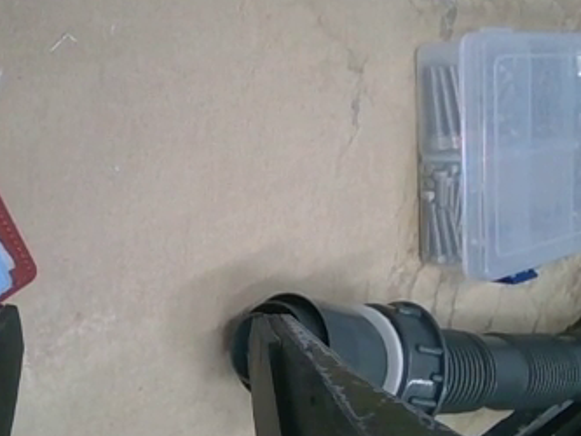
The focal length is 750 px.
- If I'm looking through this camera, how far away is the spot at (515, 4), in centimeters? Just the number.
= 50.6
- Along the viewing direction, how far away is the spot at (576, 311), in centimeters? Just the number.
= 59.8
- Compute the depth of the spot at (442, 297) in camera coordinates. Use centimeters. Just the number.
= 47.8
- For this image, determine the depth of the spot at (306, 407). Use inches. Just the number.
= 3.8
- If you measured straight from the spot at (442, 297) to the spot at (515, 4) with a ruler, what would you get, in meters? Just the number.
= 0.195
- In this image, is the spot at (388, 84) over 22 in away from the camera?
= no
